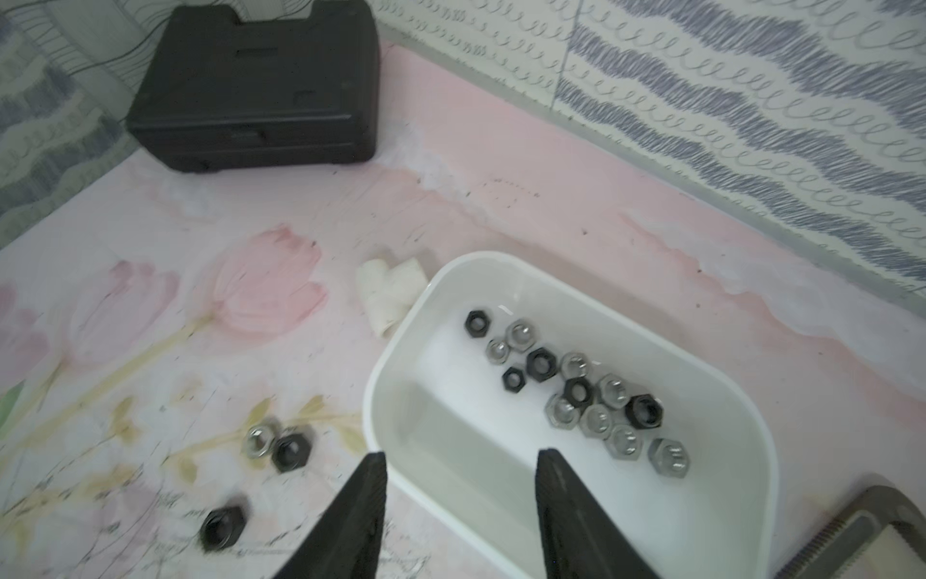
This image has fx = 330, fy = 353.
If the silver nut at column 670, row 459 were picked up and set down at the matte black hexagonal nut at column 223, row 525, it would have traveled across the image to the left.
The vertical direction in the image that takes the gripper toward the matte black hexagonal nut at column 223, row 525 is down.
